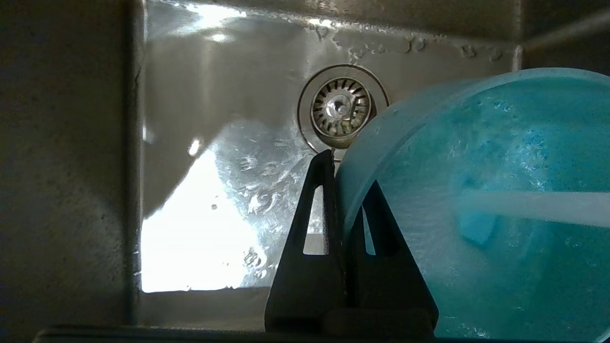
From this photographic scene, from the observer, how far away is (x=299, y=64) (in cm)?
35.3

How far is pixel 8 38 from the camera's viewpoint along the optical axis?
0.168 metres

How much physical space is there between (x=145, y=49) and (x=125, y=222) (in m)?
0.180

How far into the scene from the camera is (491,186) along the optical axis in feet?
0.512

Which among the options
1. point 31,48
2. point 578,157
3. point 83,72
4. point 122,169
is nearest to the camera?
point 578,157

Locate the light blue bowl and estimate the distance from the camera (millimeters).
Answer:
[481,210], 160 millimeters

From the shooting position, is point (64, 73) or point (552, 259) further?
point (64, 73)

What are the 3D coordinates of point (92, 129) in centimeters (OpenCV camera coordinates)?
(-17.9, -3.6, 25.5)

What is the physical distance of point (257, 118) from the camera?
1.149 feet

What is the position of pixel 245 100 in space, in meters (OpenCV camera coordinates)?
(-0.069, -0.081, 0.345)

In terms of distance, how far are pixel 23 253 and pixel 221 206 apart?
0.185 m

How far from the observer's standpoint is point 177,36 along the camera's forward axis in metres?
0.322

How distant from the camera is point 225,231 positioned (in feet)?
1.168

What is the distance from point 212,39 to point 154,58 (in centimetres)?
6.3

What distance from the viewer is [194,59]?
328 mm

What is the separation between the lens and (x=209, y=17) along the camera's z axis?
1.071ft

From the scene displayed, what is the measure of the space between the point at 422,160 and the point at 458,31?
306 mm

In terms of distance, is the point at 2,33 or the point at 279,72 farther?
the point at 279,72
